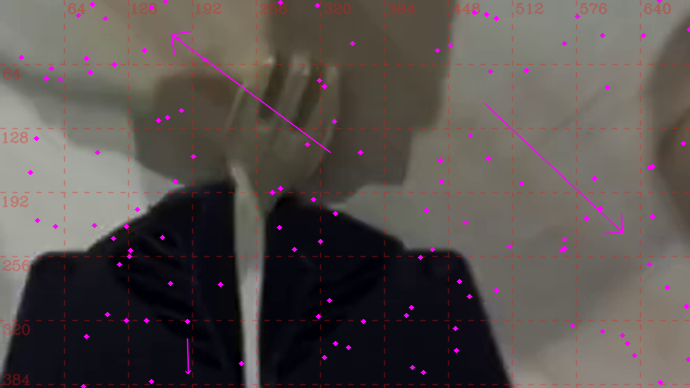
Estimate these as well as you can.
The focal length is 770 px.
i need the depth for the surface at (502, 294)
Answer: Approximately 23.2 centimeters.
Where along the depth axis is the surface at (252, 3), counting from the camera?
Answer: 16.9 centimeters or so.
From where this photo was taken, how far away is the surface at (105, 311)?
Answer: Estimated at 13.3 centimeters.
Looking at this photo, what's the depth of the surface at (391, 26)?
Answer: The depth is 17.2 centimeters.
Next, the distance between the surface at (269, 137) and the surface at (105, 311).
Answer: Approximately 8.0 centimeters.
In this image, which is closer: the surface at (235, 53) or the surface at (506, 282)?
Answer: The surface at (235, 53).
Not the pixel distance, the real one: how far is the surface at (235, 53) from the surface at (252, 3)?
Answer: Close to 1.6 centimeters.
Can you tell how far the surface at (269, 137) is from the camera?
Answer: It's 20.2 centimeters away.
